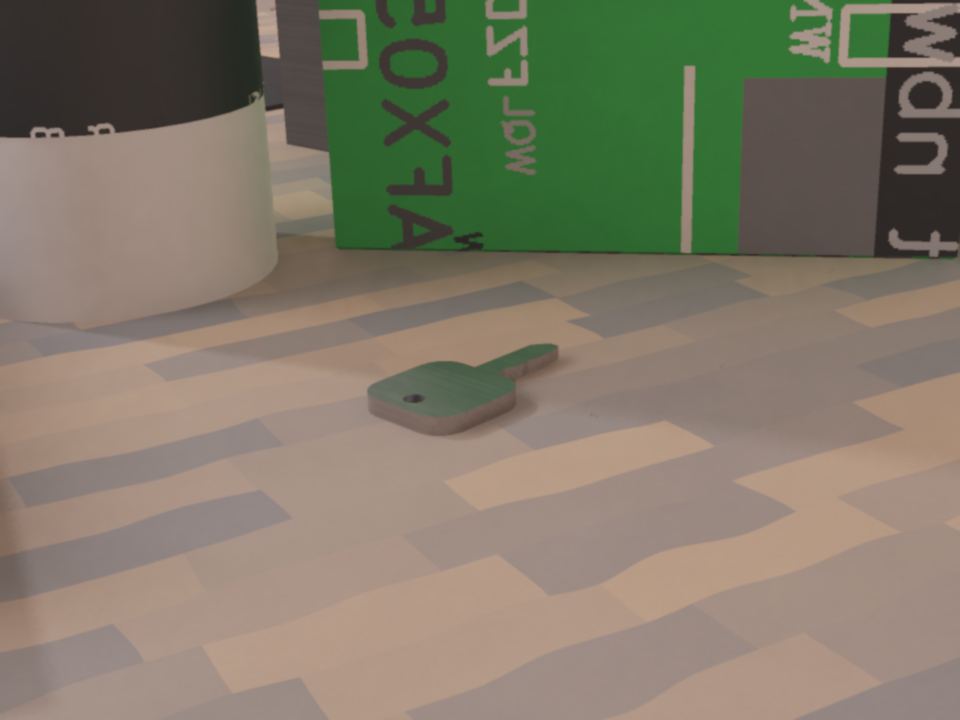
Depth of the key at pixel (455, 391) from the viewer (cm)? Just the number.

25.6

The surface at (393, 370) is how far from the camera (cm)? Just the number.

27.6

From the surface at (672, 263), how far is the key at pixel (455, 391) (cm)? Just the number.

9.6

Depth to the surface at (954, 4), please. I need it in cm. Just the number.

30.9

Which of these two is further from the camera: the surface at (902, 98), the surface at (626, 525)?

surface at (902, 98)

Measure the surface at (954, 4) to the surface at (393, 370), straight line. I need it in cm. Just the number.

14.6

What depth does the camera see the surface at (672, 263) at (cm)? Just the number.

33.4

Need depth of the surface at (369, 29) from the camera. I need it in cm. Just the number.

33.1

